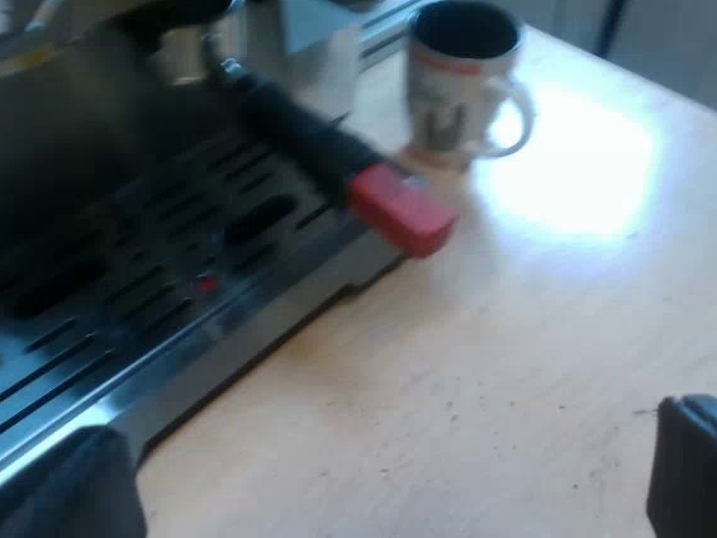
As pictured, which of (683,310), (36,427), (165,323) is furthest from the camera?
(683,310)

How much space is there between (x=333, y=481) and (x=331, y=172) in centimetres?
16.2

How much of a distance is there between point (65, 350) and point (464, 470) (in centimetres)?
21.3

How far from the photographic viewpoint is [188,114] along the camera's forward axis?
0.49m

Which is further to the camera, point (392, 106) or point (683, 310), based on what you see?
point (392, 106)

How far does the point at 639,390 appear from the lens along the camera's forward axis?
0.45m

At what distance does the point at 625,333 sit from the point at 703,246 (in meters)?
0.11

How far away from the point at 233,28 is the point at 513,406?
252 millimetres

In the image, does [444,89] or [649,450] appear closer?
[649,450]

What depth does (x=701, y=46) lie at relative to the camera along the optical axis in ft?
4.01

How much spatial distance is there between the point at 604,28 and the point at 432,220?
0.95m

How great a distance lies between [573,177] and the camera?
0.58 m

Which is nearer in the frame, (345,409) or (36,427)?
(36,427)

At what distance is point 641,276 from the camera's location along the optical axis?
512mm

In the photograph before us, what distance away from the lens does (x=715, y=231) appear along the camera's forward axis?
0.55 meters

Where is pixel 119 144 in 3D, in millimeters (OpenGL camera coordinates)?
(-142, 74, -466)

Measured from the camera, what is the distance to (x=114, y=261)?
1.417ft

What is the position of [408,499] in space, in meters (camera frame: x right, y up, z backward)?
(0.026, -0.118, -0.390)

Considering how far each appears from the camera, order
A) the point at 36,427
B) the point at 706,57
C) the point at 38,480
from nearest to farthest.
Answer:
the point at 38,480 → the point at 36,427 → the point at 706,57

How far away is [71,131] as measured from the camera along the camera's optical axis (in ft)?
1.44

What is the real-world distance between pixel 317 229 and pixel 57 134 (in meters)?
0.15

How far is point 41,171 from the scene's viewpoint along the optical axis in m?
0.44

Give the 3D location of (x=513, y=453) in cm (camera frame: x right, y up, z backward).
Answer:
(8.4, -10.0, -41.2)
